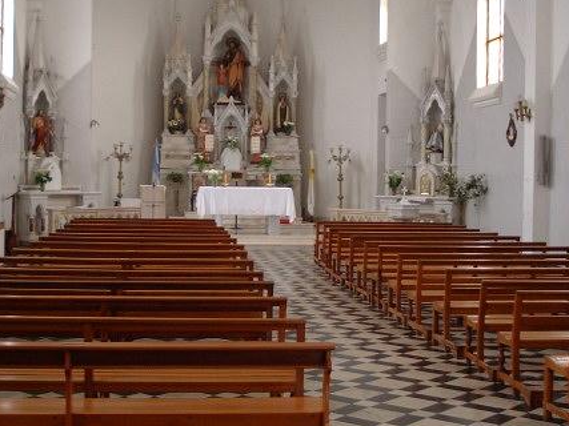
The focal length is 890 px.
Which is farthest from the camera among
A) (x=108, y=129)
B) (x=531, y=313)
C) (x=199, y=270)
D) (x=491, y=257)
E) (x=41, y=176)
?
(x=108, y=129)

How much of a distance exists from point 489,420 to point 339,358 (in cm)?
217

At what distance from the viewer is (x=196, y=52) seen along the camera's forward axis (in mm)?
27511

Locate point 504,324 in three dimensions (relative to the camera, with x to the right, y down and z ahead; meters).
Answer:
(1.81, 0.91, 7.40)

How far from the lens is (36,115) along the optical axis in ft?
68.3

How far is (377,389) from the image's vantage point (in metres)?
6.87

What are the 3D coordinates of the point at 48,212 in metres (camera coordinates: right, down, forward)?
(-4.91, -0.01, 18.49)

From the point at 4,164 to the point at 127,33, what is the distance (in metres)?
8.94

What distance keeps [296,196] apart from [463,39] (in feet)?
25.8

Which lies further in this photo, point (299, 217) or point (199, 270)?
point (299, 217)

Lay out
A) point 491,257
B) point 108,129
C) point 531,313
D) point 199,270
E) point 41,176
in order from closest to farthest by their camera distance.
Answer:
point 531,313, point 199,270, point 491,257, point 41,176, point 108,129

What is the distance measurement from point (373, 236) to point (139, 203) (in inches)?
461

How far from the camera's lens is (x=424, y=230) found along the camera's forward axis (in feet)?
46.6

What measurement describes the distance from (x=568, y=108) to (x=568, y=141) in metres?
0.57

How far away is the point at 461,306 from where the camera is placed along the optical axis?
8.40 m

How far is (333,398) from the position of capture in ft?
21.5

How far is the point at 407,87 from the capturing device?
22.9m

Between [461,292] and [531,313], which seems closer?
[531,313]

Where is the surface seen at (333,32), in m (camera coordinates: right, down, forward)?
(1.48, -5.43, 26.63)

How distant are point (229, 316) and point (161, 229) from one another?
709 cm

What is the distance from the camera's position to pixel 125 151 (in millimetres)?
25376

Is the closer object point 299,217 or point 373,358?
point 373,358

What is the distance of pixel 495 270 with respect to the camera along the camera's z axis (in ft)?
28.8
